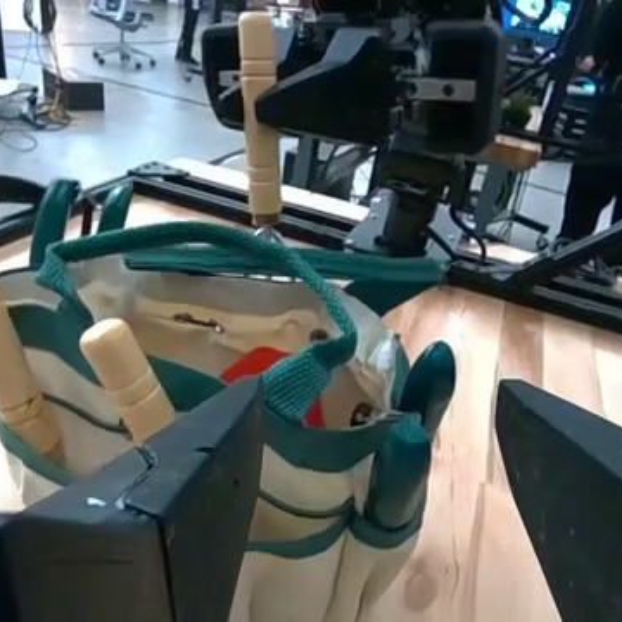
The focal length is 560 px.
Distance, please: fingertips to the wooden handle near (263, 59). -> 20.7 cm
